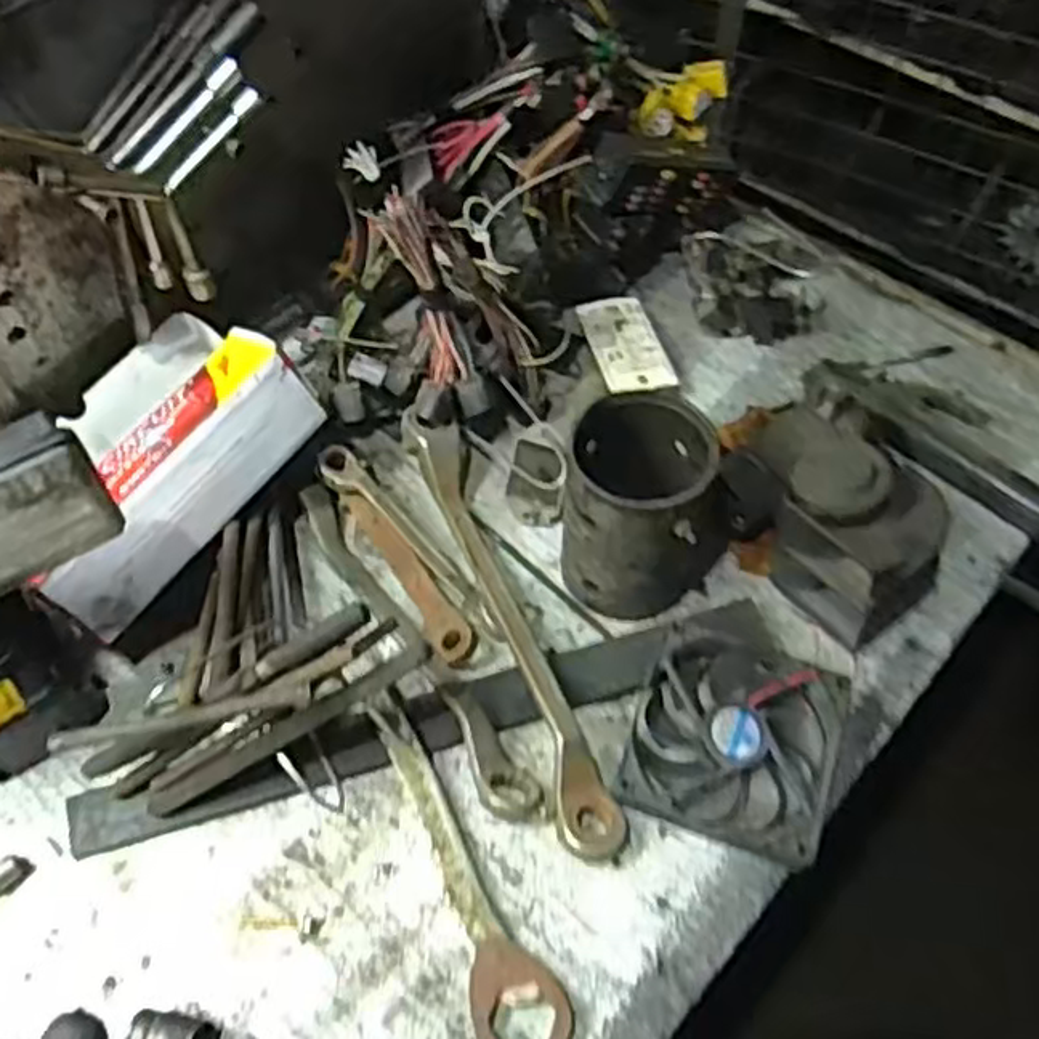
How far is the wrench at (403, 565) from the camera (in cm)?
66.7
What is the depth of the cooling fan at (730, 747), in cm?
60.1
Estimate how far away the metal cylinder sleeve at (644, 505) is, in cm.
63.3
